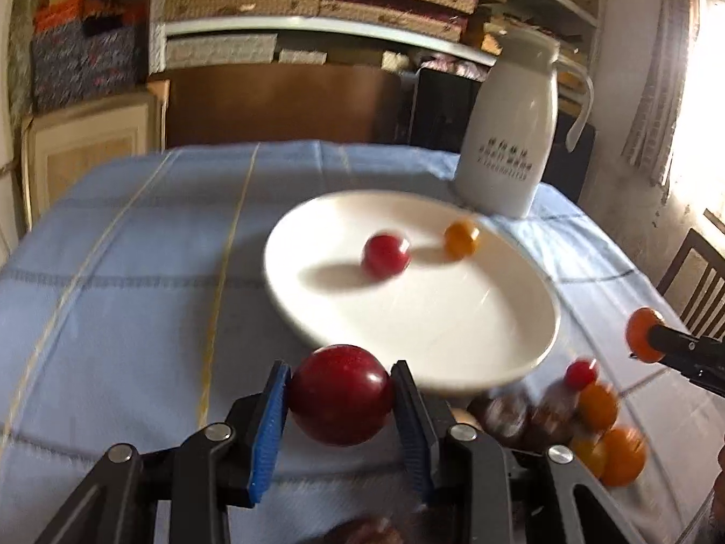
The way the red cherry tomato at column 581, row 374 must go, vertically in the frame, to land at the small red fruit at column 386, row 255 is up.
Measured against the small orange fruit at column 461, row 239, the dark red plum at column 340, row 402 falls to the left in the image.
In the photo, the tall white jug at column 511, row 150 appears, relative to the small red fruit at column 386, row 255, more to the right.
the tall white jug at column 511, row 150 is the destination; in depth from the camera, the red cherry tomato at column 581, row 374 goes farther
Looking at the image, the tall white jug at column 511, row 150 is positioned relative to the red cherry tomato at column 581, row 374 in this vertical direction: up.
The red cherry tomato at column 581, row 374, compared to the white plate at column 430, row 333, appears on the right side in the image.
